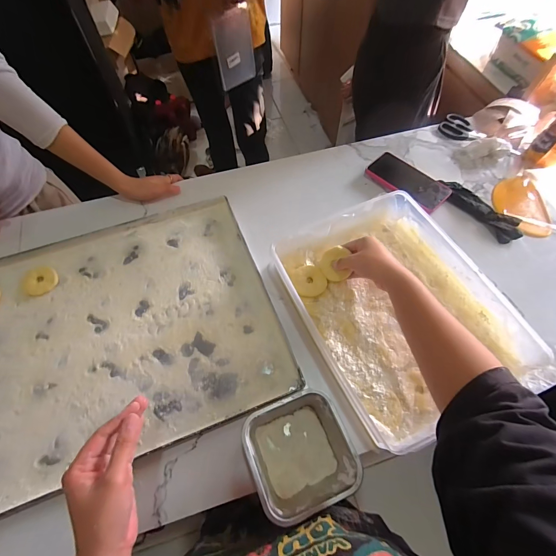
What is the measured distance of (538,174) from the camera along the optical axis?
693 mm

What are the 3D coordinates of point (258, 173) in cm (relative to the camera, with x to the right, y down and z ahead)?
(-4.3, -22.9, 67.8)

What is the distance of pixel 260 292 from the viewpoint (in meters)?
0.540

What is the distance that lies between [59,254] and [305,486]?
1.891 feet

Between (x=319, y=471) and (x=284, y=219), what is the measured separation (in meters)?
0.443

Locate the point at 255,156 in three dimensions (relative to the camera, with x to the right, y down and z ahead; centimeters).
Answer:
(-10.1, -55.0, 139.4)

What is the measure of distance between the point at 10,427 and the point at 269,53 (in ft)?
7.833

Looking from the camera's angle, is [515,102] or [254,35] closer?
[515,102]

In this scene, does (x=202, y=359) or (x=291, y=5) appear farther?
(x=291, y=5)

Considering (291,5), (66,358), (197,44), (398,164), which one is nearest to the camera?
(66,358)

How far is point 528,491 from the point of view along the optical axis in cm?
20.9

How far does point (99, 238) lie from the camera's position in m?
0.586

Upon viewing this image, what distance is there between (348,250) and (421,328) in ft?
0.628

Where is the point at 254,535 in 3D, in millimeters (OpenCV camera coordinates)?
(-32, 346, 404)

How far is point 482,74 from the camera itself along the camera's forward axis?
2.828 ft

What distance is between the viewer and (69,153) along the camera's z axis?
569 millimetres

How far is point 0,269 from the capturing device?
1.803ft

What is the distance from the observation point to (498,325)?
47.7cm

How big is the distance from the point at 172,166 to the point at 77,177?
89.3cm

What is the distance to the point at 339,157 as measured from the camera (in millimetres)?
703

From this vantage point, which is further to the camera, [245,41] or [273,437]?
[245,41]

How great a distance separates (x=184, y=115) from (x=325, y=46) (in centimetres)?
87.5

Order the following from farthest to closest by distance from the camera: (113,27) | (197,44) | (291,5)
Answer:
(291,5)
(113,27)
(197,44)
